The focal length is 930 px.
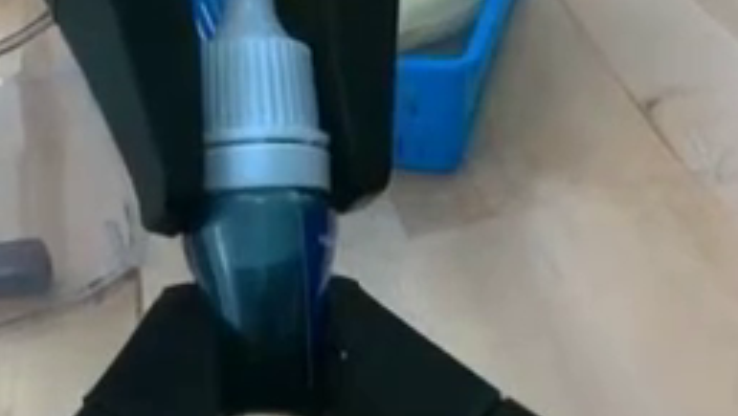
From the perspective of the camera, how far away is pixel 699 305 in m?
0.276

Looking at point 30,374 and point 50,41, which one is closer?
point 50,41

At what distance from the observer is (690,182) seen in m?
0.308

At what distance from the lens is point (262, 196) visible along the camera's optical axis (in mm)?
94

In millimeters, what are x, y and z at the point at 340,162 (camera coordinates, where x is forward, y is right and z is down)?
(100, -3, -5)

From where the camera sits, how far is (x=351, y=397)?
0.284 ft

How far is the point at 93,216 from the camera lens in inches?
11.08

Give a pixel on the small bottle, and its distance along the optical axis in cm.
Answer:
(259, 190), 9.4 cm

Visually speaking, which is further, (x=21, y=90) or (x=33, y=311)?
(x=33, y=311)

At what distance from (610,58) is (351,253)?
125 millimetres

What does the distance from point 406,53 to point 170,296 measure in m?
0.219

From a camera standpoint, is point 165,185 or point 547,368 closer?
point 165,185

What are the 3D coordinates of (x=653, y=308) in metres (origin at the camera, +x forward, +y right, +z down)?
(0.276, 0.075, 0.027)

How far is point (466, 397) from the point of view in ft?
0.261

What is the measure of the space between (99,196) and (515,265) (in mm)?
127

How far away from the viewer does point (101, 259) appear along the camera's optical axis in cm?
29.4

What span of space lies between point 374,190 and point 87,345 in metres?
0.210

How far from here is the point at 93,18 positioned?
9.6 centimetres
